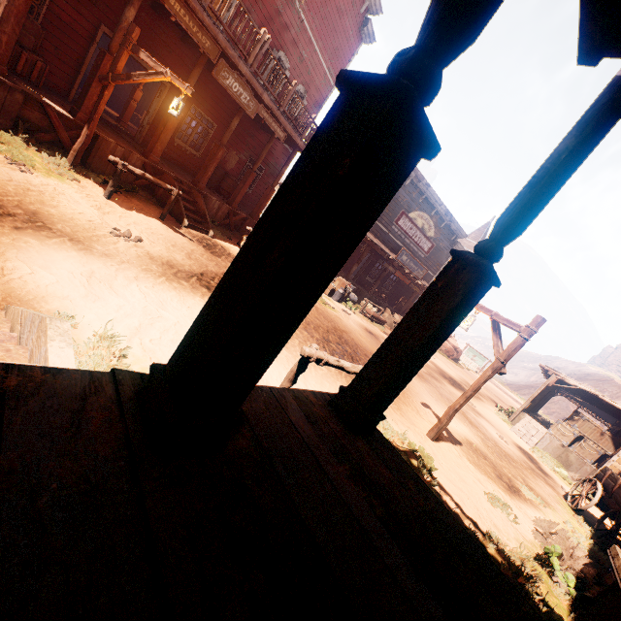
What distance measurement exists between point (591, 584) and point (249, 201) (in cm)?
1825

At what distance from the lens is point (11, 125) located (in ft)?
21.7

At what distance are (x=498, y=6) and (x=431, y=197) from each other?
2227cm

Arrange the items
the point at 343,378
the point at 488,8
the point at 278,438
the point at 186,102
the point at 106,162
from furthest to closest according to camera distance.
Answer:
the point at 186,102
the point at 106,162
the point at 343,378
the point at 278,438
the point at 488,8

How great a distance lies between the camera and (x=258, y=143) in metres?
15.5

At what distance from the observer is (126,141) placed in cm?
979

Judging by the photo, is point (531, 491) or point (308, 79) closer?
point (531, 491)

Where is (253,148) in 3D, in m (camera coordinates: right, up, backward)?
(-2.83, 8.06, -15.49)

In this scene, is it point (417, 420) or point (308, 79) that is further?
point (308, 79)

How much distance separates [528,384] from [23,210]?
7420 cm

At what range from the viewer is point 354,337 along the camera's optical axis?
11.2m

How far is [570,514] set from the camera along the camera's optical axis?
8.77 meters

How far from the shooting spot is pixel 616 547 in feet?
14.6

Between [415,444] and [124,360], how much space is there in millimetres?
5048

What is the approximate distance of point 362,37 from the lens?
53.1ft

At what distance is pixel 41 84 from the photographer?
7680mm

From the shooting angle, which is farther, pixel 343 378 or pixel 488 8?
pixel 343 378

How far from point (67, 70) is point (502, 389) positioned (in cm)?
5225

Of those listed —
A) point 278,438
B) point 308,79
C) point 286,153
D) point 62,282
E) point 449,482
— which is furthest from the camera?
point 286,153

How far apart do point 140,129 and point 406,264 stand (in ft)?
52.6

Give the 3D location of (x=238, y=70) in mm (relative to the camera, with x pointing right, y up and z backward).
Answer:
(-2132, 7082, -9156)

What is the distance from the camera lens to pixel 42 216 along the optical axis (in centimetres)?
453

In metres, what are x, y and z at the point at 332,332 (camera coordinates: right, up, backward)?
(0.68, -0.68, -9.70)
